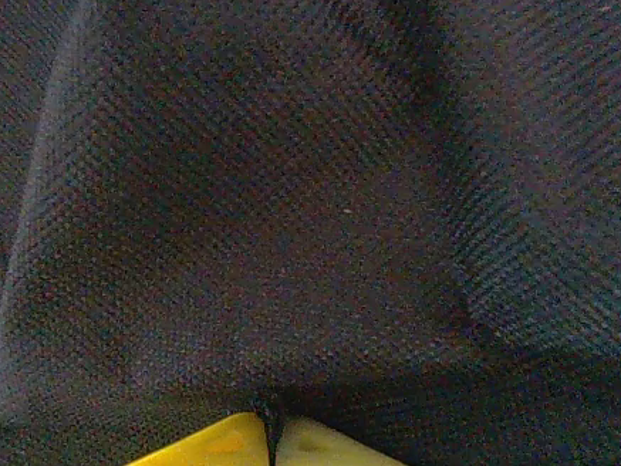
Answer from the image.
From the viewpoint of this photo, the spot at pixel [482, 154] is 7 centimetres away.
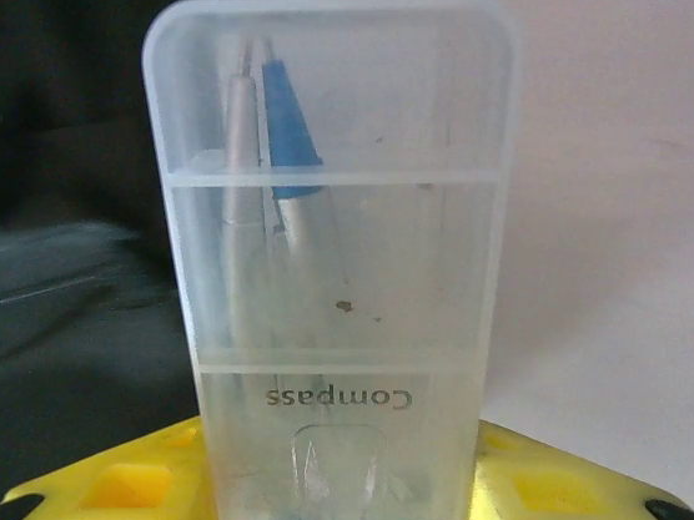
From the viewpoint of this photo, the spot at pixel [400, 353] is 7 centimetres away.
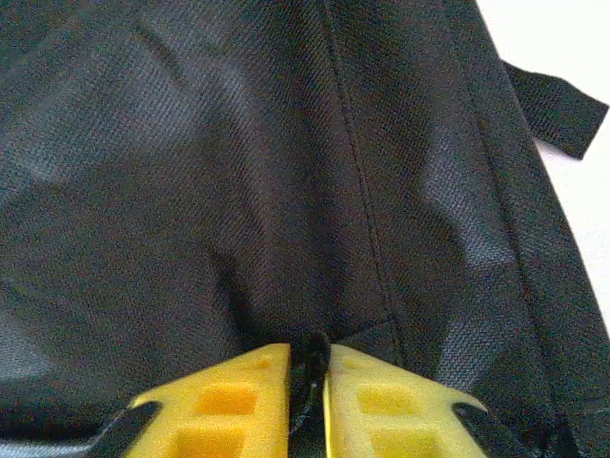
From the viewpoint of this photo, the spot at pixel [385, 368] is 8 centimetres away.
